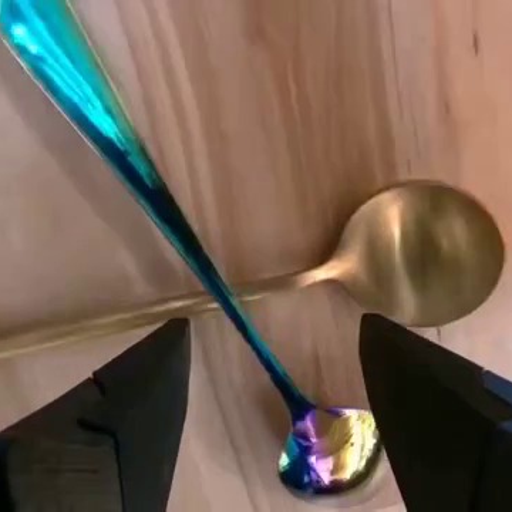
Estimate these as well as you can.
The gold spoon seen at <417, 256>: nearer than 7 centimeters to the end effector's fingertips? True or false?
true
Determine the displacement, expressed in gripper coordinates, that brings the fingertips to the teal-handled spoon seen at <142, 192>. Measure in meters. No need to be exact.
left 0.03, up 0.03 and forward 0.02
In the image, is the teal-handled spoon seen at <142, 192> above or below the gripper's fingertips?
above
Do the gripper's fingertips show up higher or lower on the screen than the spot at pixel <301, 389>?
higher
